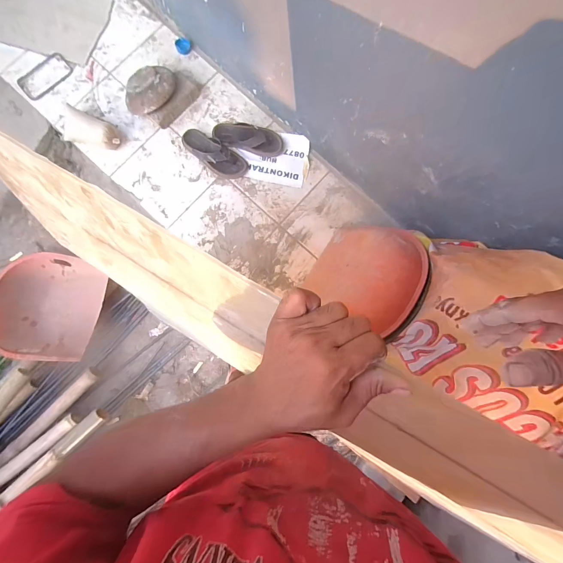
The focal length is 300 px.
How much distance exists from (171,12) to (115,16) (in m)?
0.267

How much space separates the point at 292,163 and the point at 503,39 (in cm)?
76.3

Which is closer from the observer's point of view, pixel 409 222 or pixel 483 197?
pixel 483 197

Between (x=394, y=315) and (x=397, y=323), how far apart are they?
2.6cm

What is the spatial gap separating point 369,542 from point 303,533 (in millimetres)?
62

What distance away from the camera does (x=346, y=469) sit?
38.3 cm

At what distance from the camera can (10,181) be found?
1.600ft

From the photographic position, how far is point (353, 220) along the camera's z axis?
117.0cm

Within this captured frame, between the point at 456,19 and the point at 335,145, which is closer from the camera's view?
the point at 456,19

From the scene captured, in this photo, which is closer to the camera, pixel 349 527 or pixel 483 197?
pixel 349 527

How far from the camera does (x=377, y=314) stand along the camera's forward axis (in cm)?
81.3

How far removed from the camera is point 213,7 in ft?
3.165

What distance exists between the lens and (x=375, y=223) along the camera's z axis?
3.840ft

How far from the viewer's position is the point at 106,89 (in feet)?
4.044

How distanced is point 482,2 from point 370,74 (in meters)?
0.285

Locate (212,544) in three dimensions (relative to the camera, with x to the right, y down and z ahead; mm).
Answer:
(-55, 208, 241)

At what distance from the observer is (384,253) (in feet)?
2.731

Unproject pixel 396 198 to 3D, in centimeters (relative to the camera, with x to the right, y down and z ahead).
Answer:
(40.1, -29.1, 106.5)

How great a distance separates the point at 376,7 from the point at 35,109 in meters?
1.354

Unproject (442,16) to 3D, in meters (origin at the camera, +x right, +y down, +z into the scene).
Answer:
(0.292, -0.482, 0.553)

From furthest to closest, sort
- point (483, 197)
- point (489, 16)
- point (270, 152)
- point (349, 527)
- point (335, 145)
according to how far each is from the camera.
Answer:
point (270, 152) > point (335, 145) > point (483, 197) > point (489, 16) > point (349, 527)

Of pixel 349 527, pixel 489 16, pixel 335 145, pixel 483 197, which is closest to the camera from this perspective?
pixel 349 527

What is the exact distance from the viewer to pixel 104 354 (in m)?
1.287
